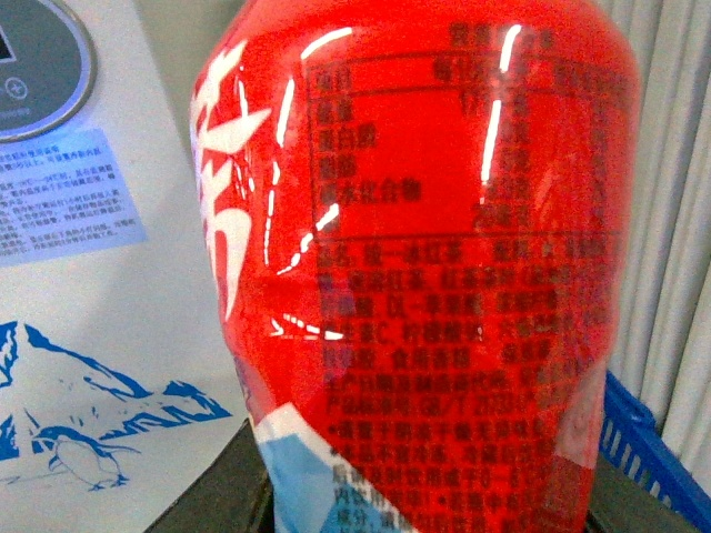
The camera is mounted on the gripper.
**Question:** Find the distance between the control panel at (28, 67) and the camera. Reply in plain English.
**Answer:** It's roughly 21.4 centimetres from the lens.

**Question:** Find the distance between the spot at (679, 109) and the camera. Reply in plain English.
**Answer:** It's roughly 36.2 centimetres from the lens.

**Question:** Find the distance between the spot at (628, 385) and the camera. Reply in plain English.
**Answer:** It's roughly 48.8 centimetres from the lens.

